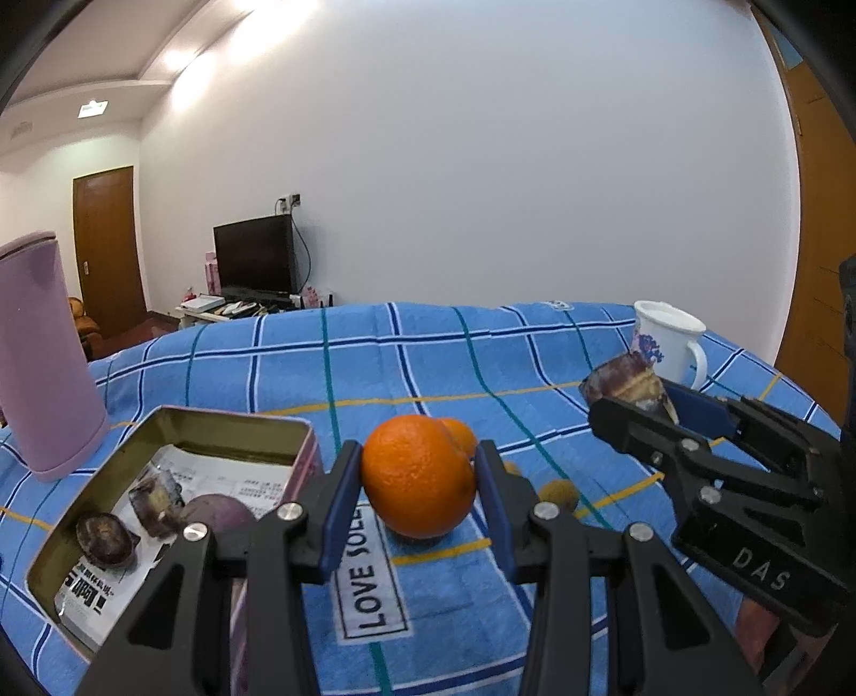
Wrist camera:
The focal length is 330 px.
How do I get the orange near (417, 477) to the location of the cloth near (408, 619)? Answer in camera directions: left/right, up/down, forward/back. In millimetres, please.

5 mm left, 89 mm down, 26 mm forward.

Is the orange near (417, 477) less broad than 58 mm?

Yes.

